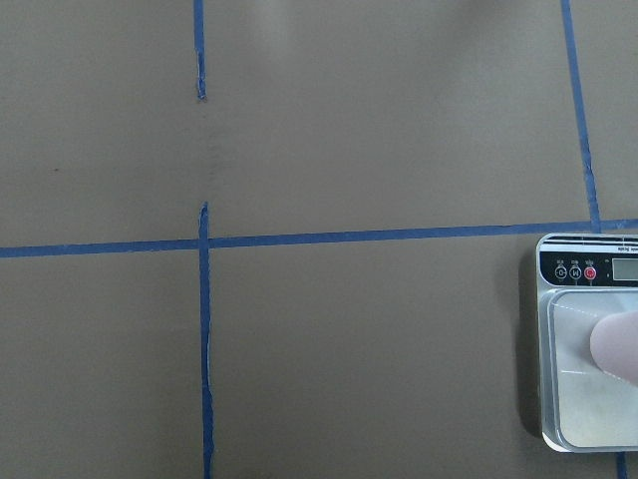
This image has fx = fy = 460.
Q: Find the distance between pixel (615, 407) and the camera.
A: ~43 centimetres
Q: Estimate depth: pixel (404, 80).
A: ~49 centimetres
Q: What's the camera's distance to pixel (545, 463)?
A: ~45 centimetres
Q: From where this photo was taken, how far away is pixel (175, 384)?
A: ~44 centimetres
